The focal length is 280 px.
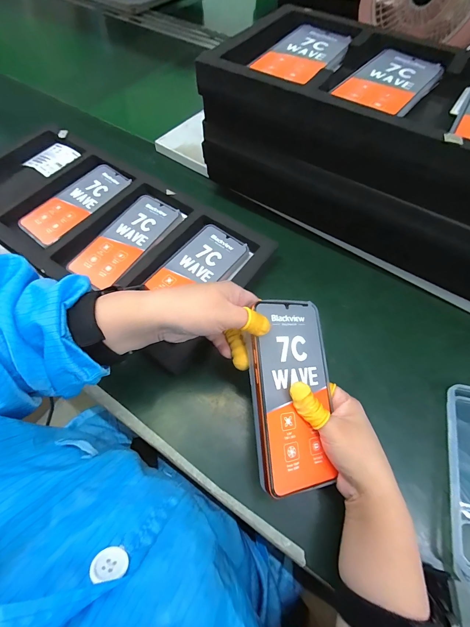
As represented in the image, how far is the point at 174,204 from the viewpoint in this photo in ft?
1.420

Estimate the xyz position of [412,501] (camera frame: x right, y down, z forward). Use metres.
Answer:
(0.177, 0.188, 0.284)

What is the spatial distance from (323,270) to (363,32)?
0.971 ft

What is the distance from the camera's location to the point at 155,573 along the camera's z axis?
0.168 meters

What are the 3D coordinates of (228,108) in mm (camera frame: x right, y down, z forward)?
(-8, -236, 328)

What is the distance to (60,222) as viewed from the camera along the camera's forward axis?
419mm

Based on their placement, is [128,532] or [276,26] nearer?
[128,532]

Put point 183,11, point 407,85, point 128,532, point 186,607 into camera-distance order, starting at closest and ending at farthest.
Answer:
point 186,607, point 128,532, point 407,85, point 183,11

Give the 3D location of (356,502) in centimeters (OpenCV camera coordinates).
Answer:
(10.0, 15.6, 23.5)

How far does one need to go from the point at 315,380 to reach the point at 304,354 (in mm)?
26

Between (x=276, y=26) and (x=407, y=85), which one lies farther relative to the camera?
(x=276, y=26)

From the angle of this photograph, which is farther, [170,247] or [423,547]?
[170,247]

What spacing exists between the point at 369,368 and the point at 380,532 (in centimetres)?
16.7

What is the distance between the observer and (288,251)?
0.421 meters

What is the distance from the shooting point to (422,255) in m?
0.356

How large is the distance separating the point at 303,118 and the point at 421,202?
0.490 feet

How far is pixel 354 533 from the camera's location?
231 millimetres

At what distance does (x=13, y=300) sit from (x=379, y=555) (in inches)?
12.91

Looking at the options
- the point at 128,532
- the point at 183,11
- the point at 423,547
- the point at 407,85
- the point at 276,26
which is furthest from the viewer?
the point at 183,11

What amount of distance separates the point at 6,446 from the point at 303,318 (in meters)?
0.253

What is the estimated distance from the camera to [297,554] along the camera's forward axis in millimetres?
260

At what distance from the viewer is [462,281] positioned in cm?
35.1

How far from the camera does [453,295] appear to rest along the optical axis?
367mm
